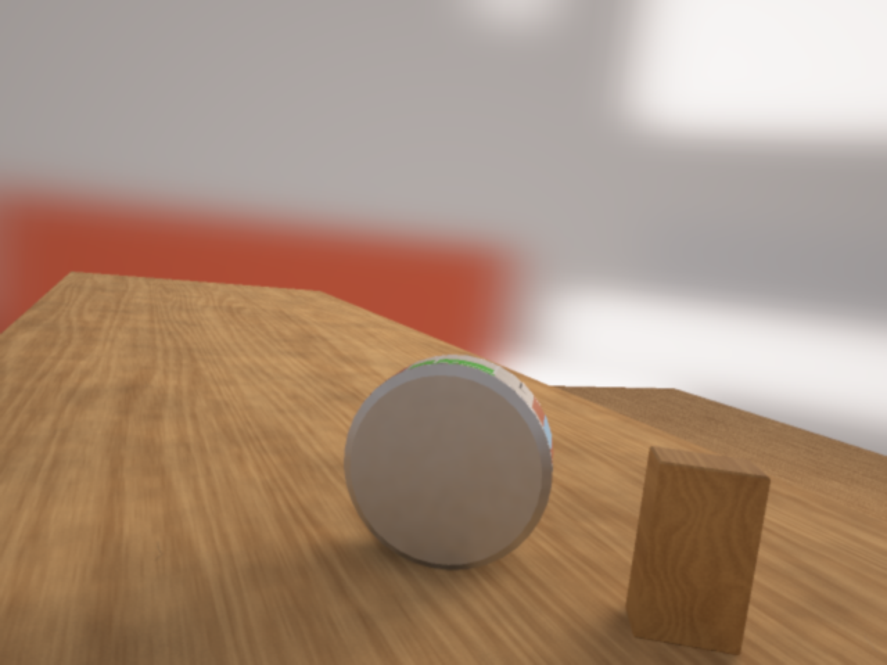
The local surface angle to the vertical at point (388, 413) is 0°.
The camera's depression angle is 7°.
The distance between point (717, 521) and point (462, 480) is 3.7 inches.
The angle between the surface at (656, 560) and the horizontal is 90°.
